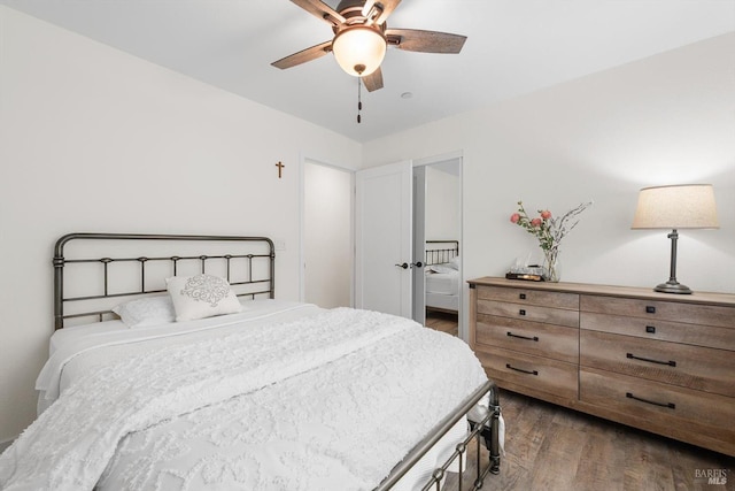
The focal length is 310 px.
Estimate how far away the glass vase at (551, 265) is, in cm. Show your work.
Edges: (551, 249), (551, 282)
Physical size ≈ 28.7 cm
Size in pixels = 282 - 249 = 33 px
Depth = focal length · physical size / size in pixels = 310 · 28.7 / 33 = 269.6 cm
